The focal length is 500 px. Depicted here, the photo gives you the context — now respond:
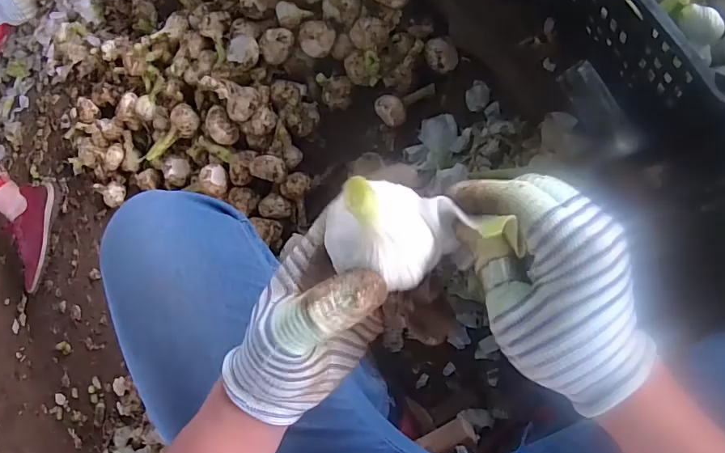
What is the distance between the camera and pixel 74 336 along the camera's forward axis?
944mm

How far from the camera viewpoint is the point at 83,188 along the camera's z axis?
96.8cm

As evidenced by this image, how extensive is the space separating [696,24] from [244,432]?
1.737 ft

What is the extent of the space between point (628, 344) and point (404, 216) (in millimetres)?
127

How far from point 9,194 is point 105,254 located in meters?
0.71

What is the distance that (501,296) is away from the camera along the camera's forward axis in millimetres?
225

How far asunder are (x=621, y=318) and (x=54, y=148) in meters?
1.20

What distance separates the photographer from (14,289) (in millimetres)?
1024

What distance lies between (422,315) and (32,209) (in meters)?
0.98

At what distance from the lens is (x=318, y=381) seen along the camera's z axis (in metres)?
0.27

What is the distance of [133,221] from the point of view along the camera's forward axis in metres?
0.41

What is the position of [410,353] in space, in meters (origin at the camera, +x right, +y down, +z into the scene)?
(0.071, 0.187, 0.716)

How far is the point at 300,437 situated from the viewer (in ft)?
1.31

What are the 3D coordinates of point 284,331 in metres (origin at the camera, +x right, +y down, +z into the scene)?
(-0.038, 0.049, 0.233)

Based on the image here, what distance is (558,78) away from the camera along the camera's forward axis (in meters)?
0.58

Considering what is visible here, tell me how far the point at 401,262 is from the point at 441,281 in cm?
3.9

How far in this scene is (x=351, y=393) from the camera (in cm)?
45.5

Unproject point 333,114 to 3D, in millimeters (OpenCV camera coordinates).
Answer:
(-45, -175, 765)
